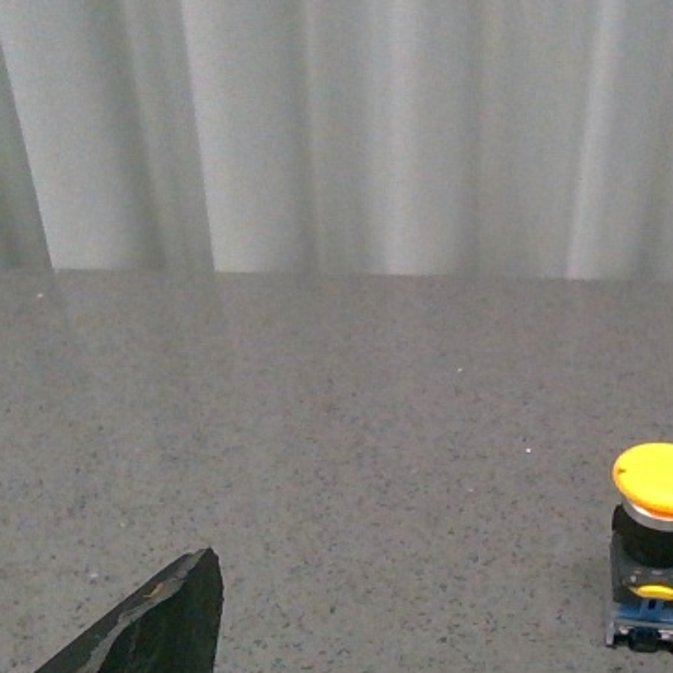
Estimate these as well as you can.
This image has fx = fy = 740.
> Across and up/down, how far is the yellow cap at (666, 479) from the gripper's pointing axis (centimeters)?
7.0 cm to the right; 8.3 cm down.
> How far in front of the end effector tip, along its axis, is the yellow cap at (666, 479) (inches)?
5.4 in.
